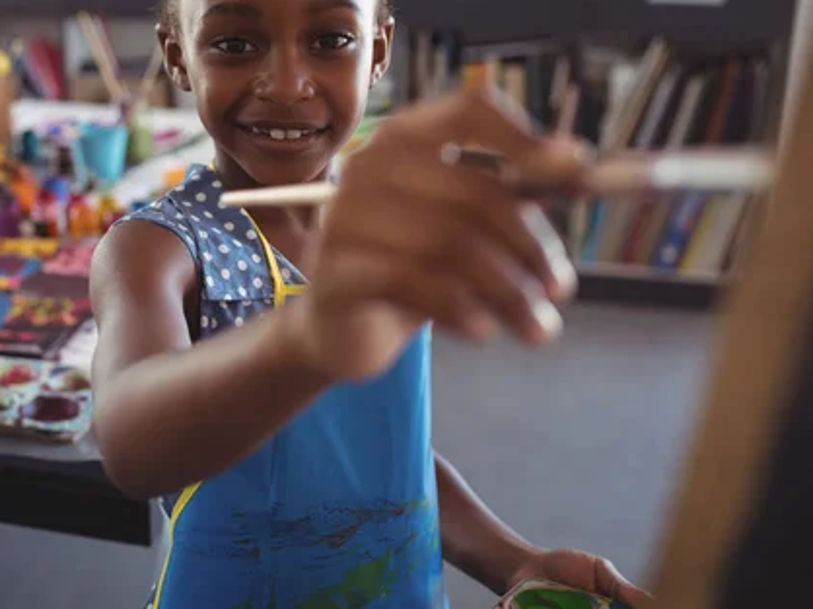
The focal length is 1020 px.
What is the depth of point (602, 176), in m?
0.326
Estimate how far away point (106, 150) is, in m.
1.933
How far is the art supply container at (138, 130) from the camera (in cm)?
211.7
